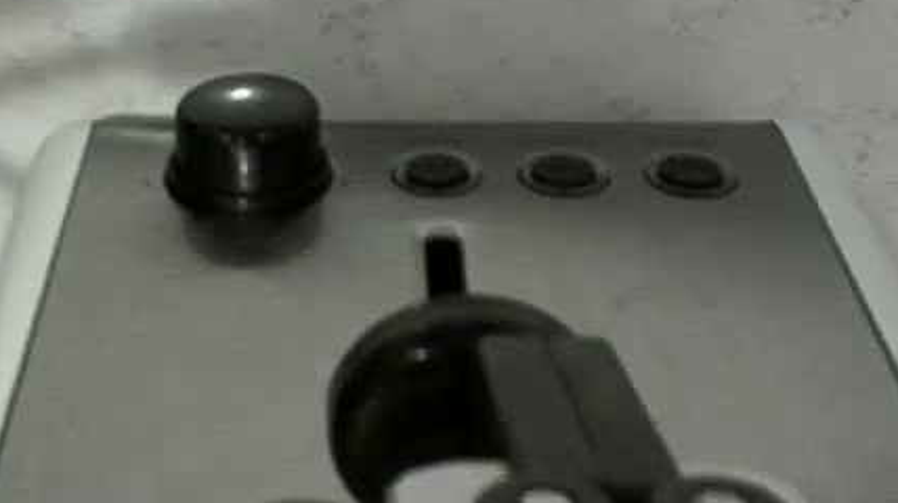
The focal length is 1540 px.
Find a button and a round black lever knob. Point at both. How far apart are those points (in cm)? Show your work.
Button: at (691, 172), depth ≈ 27.1 cm
Round black lever knob: at (252, 162), depth ≈ 25.9 cm
Difference in the image plane ≈ 7.7 cm
Depth difference = 27.1 - 25.9 = 1.2 cm
Straight-line distance = sqrt(difference in the image plane^2 + depth difference^2) = sqrt(7.7^2 + 1.2^2) = 7.8 cm
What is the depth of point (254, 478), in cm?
21.0
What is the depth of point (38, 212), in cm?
26.5
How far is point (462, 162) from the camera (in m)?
0.28
